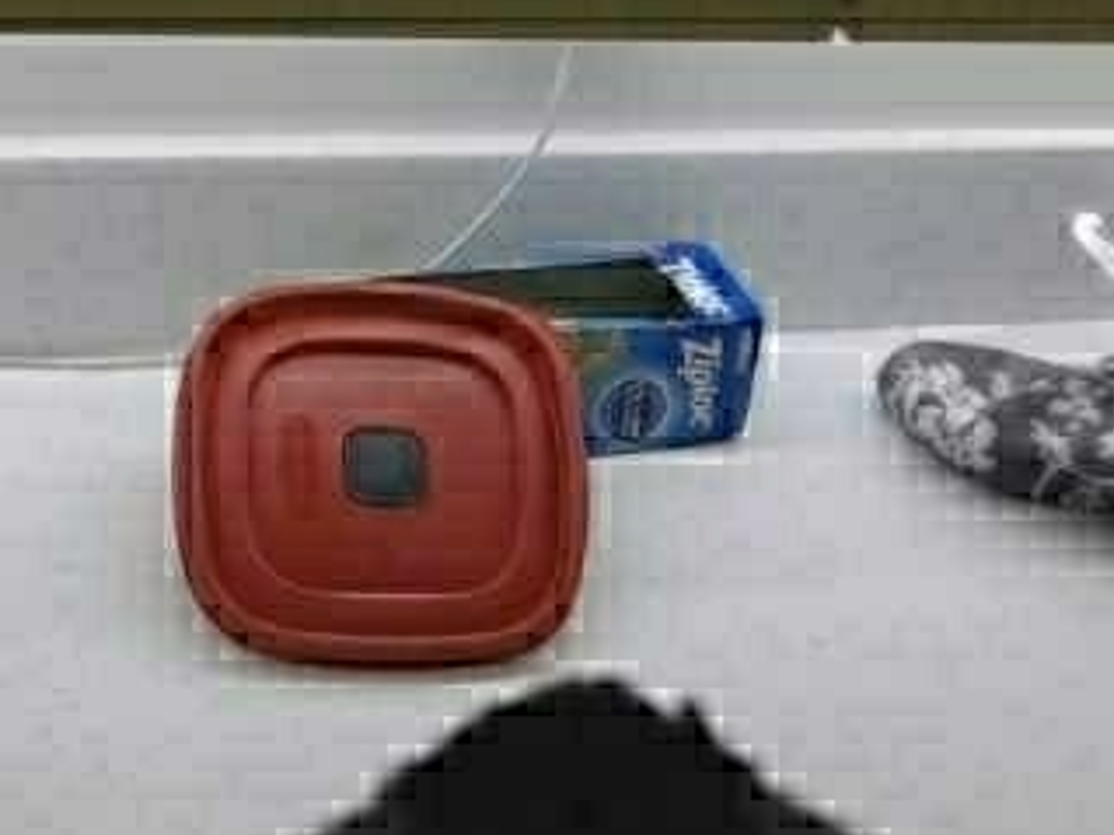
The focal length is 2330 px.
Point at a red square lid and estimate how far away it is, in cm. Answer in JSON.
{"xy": [382, 462], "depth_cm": 79.0}
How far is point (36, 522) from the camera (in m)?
0.79
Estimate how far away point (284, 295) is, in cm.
79.6
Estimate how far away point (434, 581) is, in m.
0.78
